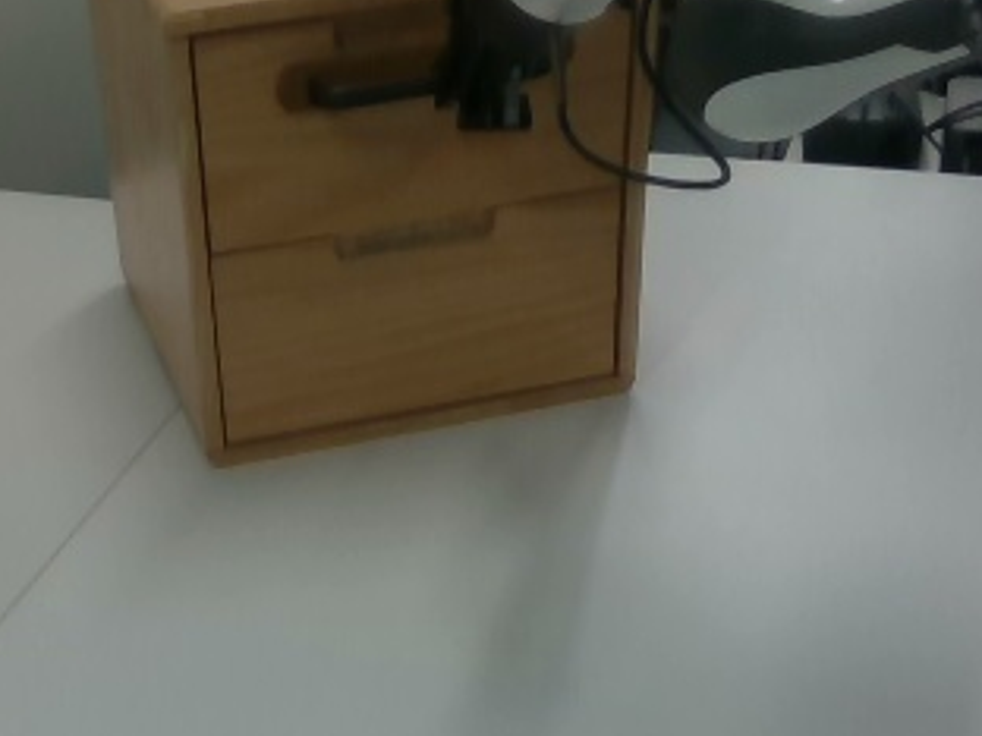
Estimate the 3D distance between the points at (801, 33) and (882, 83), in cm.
5.5
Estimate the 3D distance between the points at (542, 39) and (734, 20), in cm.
17.5
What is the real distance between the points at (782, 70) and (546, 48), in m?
0.21
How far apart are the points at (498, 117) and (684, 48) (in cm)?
19.5
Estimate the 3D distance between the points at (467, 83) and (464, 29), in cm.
3.5
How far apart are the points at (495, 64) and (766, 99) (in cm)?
23.4
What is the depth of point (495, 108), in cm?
118.9
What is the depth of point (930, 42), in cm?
95.0
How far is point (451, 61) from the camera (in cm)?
126.5
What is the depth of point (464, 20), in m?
1.20
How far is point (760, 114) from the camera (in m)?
1.00
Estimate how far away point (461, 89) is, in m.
1.23
